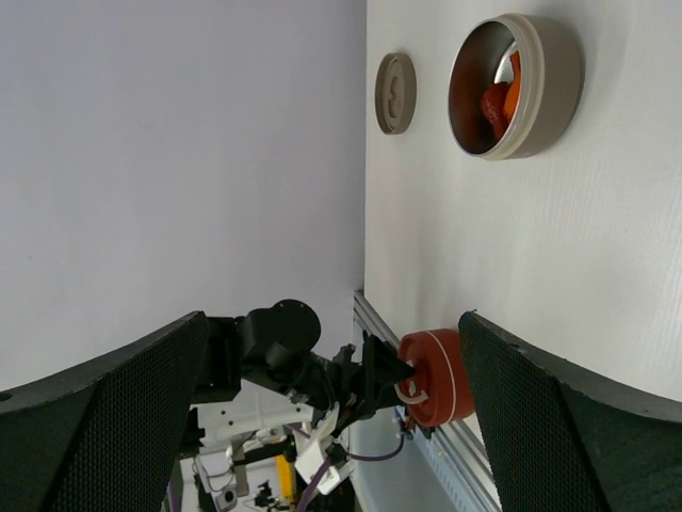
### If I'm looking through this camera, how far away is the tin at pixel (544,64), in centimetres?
Approximately 30.3 centimetres

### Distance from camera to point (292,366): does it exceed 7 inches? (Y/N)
Y

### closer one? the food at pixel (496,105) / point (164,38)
The food at pixel (496,105)

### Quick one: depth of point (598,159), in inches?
Approximately 12.2 inches

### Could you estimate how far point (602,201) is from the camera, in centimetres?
Approximately 31.0 centimetres

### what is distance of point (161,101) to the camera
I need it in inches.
Approximately 29.8 inches

